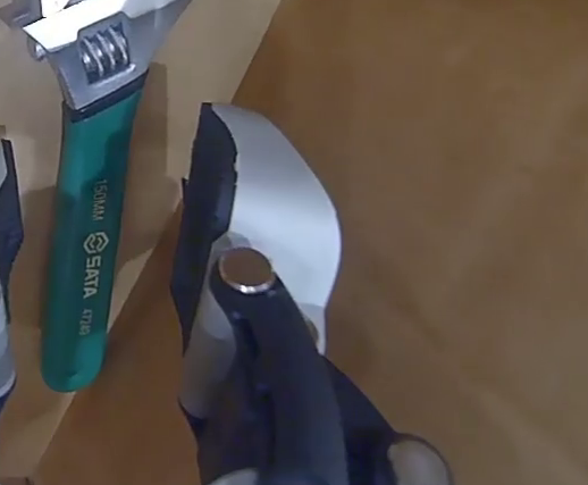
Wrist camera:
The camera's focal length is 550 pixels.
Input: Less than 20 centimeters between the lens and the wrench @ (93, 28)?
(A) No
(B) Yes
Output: (B)
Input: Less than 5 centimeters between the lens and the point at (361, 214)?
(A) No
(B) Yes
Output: (A)
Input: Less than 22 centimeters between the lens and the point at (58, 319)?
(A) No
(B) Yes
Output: (B)
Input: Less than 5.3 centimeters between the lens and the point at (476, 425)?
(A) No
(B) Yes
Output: (A)
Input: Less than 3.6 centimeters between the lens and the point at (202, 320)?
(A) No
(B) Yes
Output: (A)
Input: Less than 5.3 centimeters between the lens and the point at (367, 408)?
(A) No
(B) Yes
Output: (A)
